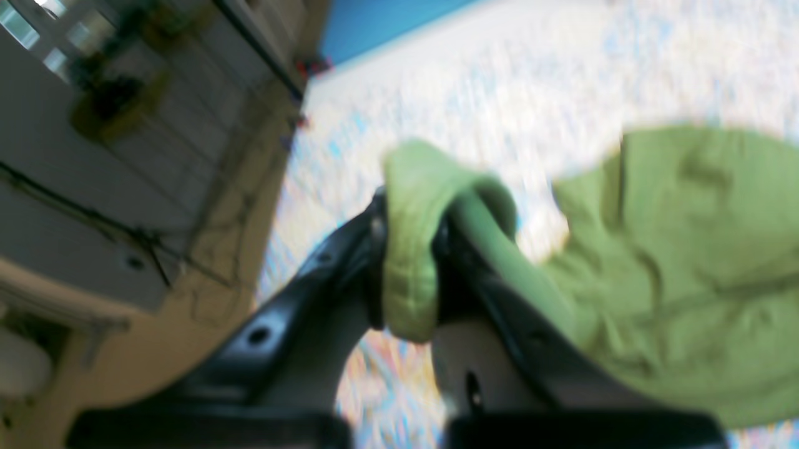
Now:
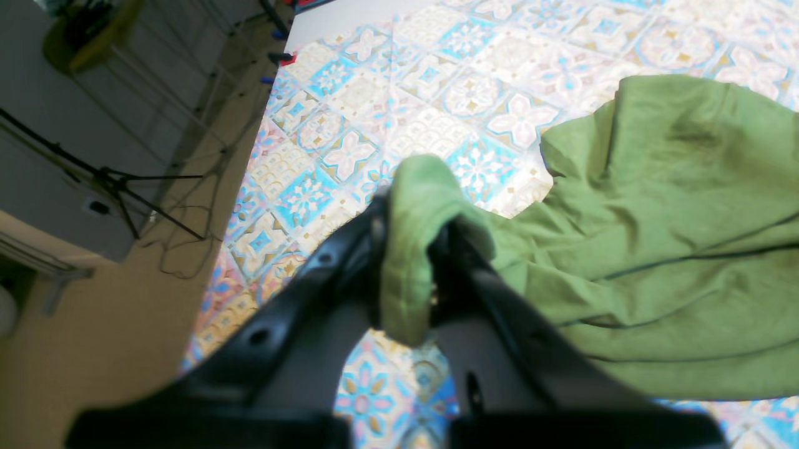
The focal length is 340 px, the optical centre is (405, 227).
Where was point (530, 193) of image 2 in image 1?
[547, 237]
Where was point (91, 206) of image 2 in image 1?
[126, 262]
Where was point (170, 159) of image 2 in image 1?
[197, 210]
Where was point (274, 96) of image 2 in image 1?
[294, 155]
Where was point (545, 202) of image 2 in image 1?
[562, 246]
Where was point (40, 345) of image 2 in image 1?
[80, 402]
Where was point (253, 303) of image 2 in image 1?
hidden
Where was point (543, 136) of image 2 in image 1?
[554, 182]
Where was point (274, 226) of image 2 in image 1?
hidden
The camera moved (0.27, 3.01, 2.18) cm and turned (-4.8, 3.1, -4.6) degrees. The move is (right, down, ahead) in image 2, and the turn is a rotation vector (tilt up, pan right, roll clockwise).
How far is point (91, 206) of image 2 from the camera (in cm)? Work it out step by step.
Same point in image 1: (126, 262)
Lens distortion: small
With the camera's turn undone = (126, 262) rotated by (4.8, -3.1, 4.6) degrees = (94, 210)
Disparity in y = 210 - 206 = 4 px, too small to triangulate
Depth by eye: about 176.6 cm
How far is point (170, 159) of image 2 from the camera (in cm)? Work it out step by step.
Same point in image 1: (197, 210)
Lens distortion: small
With the camera's turn undone = (197, 210) rotated by (4.8, -3.1, 4.6) degrees = (172, 162)
Disparity in y = 162 - 159 = 3 px, too small to triangulate
Depth by eye: about 217.7 cm
